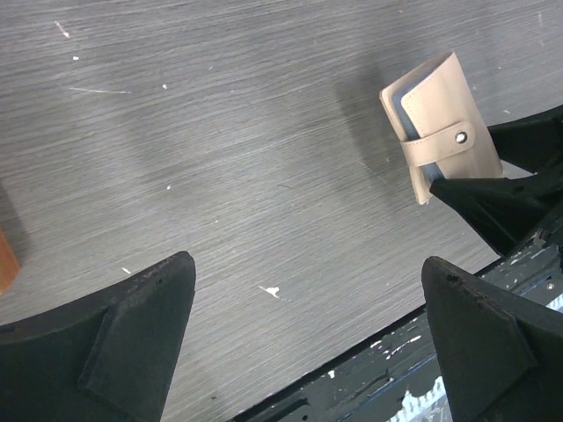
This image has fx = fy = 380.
(1) please estimate depth for the card holder at (442, 123)
Measure in centimetres. Digits only.
Solution: 27.4
(2) Quick one: depth of the point at (174, 185)? Measure in centimetres. Digits only.
Solution: 29.4
(3) How far do you reckon the card holder at (442, 123) is from the point at (465, 185)? Measure in centimetres. Digits only.
Solution: 4.9
(4) please estimate depth for the point at (263, 212)
Measure in centimetres. Digits only.
Solution: 32.5
(5) Pick the nearer of the point at (243, 352) and the point at (465, 185).
Solution: point at (465, 185)
(6) Say which is more distant from the camera: the point at (76, 221) or the point at (97, 381).
Solution: point at (76, 221)
(7) Give an estimate of the distance between the point at (453, 55) and the point at (76, 221). Measure in centimetres. Digits only.
Solution: 29.5
(8) How far back from the lens is the point at (453, 55)? Measure in centimetres. Digits only.
Solution: 27.1
